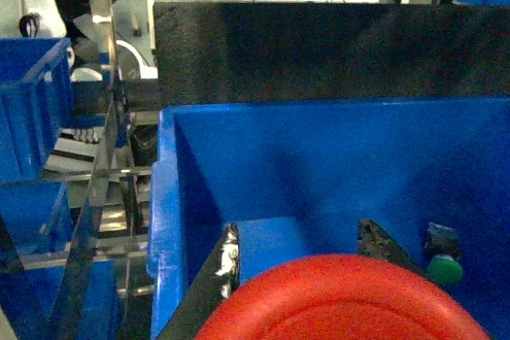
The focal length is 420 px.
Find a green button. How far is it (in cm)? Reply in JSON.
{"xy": [443, 260], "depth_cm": 47.0}
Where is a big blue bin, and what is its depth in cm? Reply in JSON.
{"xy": [165, 195], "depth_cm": 32.9}
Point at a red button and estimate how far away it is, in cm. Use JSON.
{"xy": [341, 324], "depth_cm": 5.9}
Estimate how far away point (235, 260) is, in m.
0.083
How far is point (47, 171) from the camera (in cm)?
78.5
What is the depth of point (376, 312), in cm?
7.6
